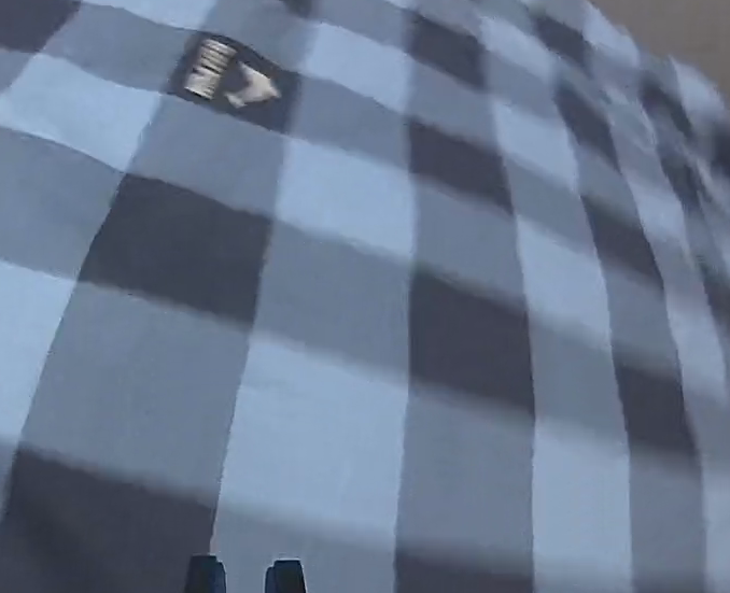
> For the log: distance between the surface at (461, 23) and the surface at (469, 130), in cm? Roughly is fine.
16
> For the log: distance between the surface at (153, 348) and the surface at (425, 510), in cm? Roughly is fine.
13
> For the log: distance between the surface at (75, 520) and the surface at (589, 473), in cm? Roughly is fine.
26
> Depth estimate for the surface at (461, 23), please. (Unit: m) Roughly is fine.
0.57
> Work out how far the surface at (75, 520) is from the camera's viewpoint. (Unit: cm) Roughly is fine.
20
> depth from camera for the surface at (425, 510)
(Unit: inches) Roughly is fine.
11
